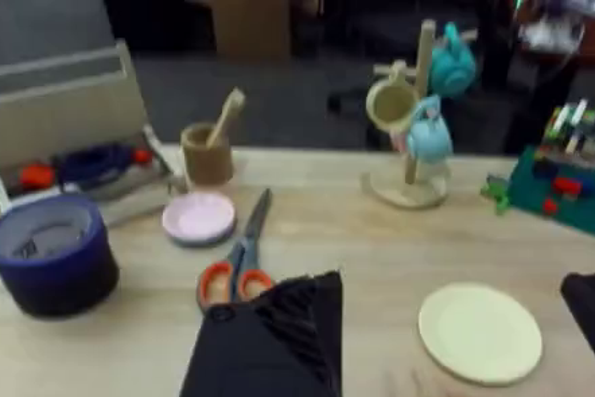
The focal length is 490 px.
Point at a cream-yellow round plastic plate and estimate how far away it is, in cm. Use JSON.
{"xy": [478, 330], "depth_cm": 47.1}
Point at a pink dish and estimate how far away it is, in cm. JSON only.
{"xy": [198, 220], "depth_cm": 56.7}
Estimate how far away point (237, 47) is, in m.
3.082
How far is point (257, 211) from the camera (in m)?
0.583
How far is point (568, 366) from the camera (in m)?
0.448
